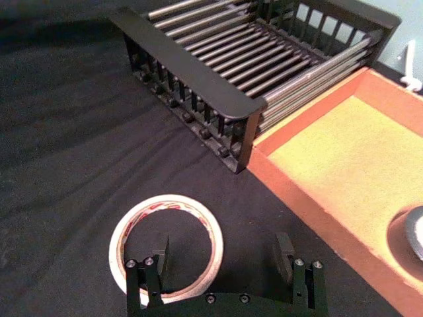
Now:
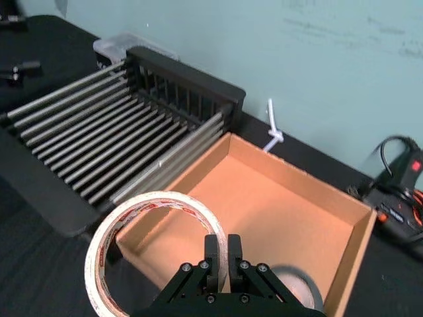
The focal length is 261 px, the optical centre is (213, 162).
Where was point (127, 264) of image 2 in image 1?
[251, 176]
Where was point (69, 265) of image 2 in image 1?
[196, 166]
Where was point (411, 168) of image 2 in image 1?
out of view
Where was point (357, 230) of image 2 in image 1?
out of view
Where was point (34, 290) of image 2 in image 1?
[166, 179]
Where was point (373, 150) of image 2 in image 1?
out of view
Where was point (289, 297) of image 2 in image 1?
on the gripper
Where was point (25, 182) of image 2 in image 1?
[180, 69]
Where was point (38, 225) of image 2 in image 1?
[164, 127]
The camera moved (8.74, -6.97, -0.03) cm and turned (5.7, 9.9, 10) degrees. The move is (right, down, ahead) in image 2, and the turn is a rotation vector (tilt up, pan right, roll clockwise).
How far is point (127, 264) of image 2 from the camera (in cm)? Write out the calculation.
In image 1: (251, 176)
Lens distortion: small
Without the rotation = (251, 176) rotated by (-5.7, -9.9, -10) degrees = (210, 199)
Disparity in x = 210 - 127 = 83 px
Pixels from centre = 210 - 213 = -3 px
Depth = (focal length × move right - pixels from centre × move ahead) / disparity = (261 × 8.74 - (-3) × (-0.03)) / 83 = (2281.14 - 0.09) / 83 = 2281.05 / 83 = 27.5 cm
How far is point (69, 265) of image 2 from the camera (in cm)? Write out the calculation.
In image 1: (196, 166)
Lens distortion: small
Without the rotation = (196, 166) rotated by (-5.7, -9.9, -10) degrees = (153, 200)
Disparity in x = 153 - 69 = 84 px
Pixels from centre = 153 - 213 = -60 px
Depth = (focal length × move right - pixels from centre × move ahead) / disparity = (261 × 8.74 - (-60) × (-0.03)) / 84 = (2281.14 - 1.8) / 84 = 2279.34 / 84 = 27.1 cm
